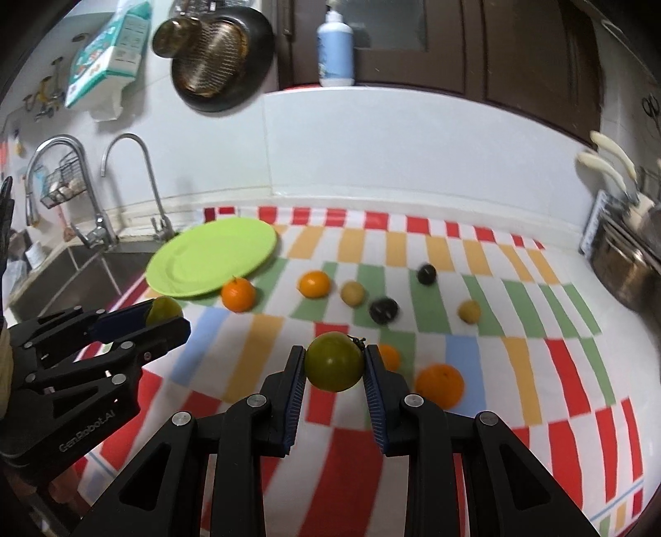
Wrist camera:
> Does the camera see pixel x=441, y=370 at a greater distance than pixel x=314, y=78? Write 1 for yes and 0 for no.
0
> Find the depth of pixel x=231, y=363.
roughly 0.224 m
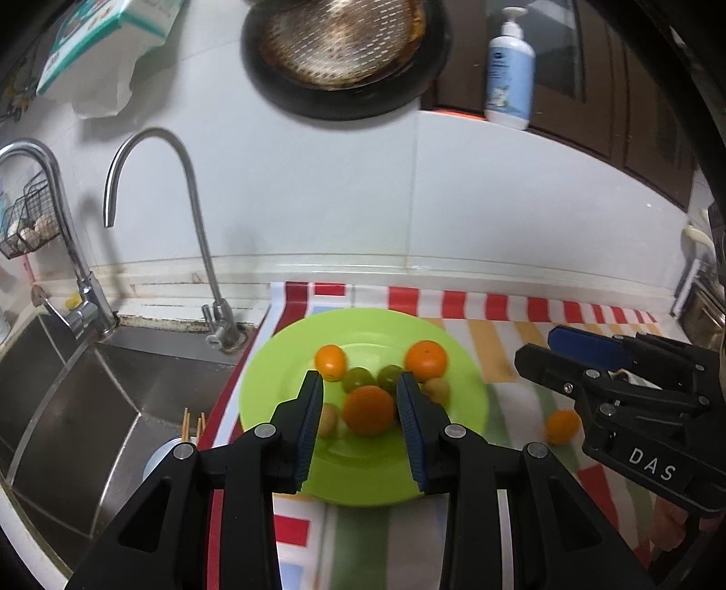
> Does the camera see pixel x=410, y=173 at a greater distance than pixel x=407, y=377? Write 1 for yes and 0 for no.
1
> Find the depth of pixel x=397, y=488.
roughly 0.161 m
